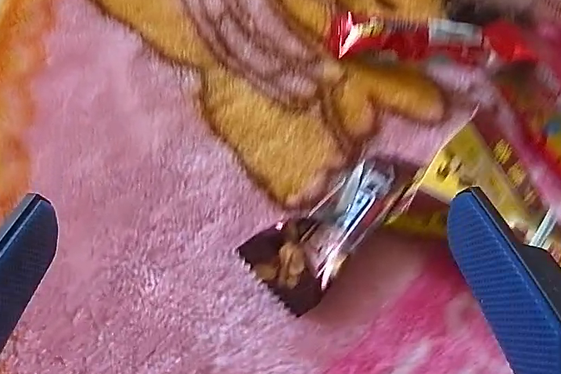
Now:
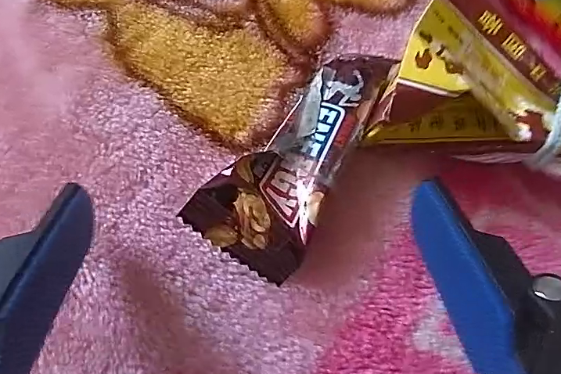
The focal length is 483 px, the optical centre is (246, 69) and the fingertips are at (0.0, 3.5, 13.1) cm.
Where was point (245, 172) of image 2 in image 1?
[292, 228]
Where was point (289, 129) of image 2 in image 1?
[331, 203]
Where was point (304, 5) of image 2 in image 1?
[361, 104]
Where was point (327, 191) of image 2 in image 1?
[349, 255]
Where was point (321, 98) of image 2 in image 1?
[359, 184]
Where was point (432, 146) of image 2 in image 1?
[434, 240]
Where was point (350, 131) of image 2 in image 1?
[376, 214]
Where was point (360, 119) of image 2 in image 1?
[385, 207]
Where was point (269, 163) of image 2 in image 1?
[310, 225]
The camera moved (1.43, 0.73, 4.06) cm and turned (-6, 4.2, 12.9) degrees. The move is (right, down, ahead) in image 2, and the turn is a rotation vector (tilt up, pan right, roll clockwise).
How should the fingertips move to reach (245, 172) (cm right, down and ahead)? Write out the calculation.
In image 1: (292, 228)
Lens distortion: too large to triangulate
Depth ≈ 12.5 cm
Right of the camera = (x - centre x) × depth / focal length = (245 - 246) × 12.5 / 483 = 0.0 cm
Down from the camera = (y - centre y) × depth / focal length = (172 - 69) × 12.5 / 483 = 2.7 cm
From the fingertips = (right, down, depth) - fingertips = (0.0, 2.7, 12.5) - (0.0, 3.5, 13.1) = (0.0, -0.8, -0.6) cm
Between the fingers? yes
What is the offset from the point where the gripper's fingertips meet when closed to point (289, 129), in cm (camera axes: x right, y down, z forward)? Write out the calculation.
In image 1: (331, 203)
Lens distortion: too large to triangulate
Depth ≈ 13.7 cm
Right of the camera = (x - centre x) × depth / focal length = (289 - 246) × 13.7 / 483 = 1.2 cm
Down from the camera = (y - centre y) × depth / focal length = (129 - 69) × 13.7 / 483 = 1.7 cm
From the fingertips = (right, down, depth) - fingertips = (1.2, 1.7, 13.7) - (0.0, 3.5, 13.1) = (1.2, -1.8, 0.6) cm
Between the fingers? maybe
